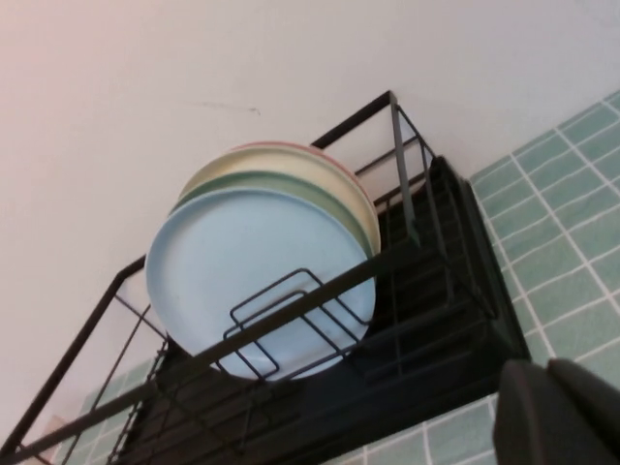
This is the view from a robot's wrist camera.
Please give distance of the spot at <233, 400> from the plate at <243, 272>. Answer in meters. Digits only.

0.111

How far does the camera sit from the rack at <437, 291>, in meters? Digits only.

0.417

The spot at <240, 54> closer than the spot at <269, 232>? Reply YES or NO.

NO

